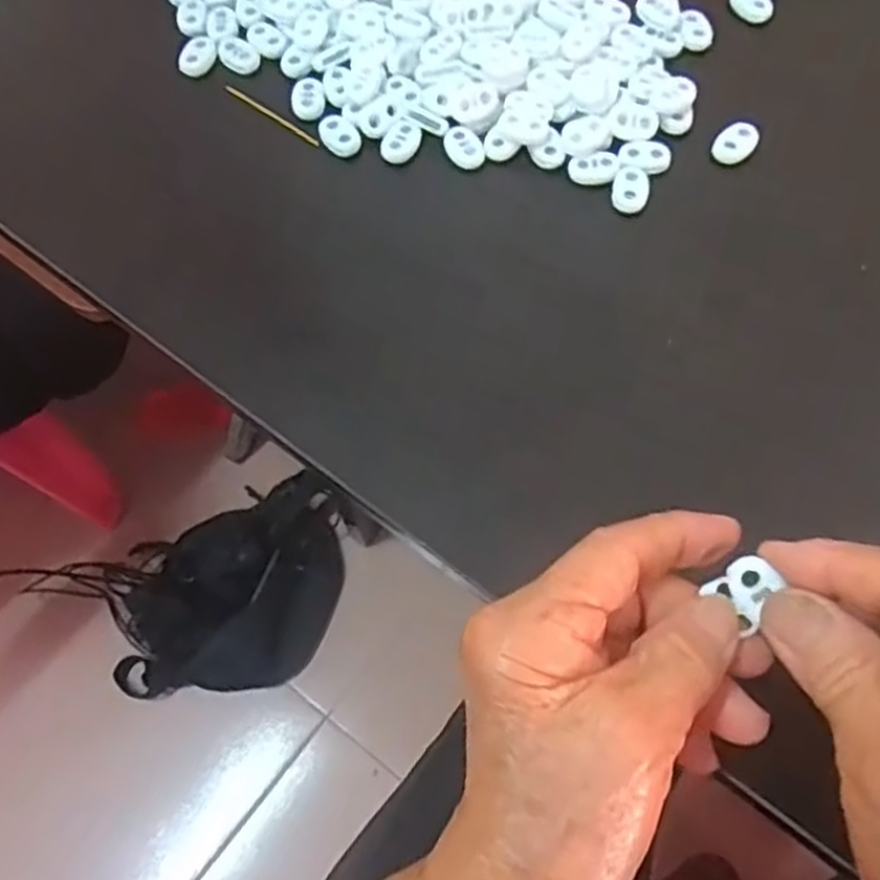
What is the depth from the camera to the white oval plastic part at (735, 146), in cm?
36.2
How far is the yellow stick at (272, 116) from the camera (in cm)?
37.6
